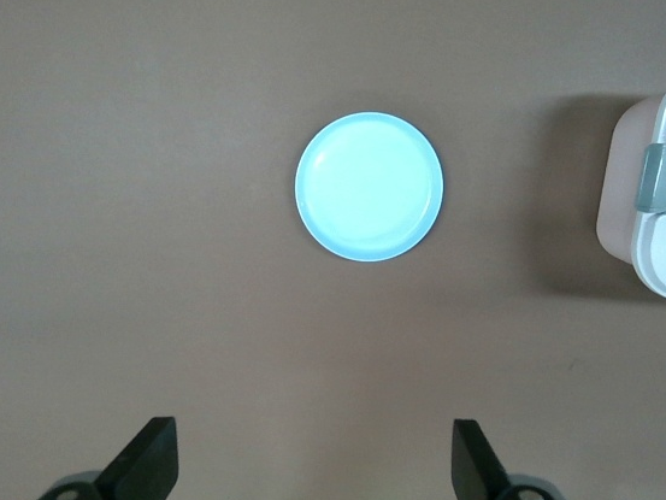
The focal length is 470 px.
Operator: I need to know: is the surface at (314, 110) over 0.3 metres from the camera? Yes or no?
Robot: Yes
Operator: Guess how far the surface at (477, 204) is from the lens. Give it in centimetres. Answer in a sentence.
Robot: The surface at (477, 204) lies at roughly 60.3 centimetres from the camera.
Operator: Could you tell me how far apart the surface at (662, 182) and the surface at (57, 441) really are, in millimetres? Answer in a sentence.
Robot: The actual distance between the surface at (662, 182) and the surface at (57, 441) is close to 858 millimetres.
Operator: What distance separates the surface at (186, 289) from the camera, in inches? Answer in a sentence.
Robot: Looking through the camera, the surface at (186, 289) is about 25.5 inches away.
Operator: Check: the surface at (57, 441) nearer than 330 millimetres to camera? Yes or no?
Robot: No
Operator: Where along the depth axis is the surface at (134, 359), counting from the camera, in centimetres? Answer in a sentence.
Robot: From the viewpoint of this photo, the surface at (134, 359) is 67.1 centimetres away.
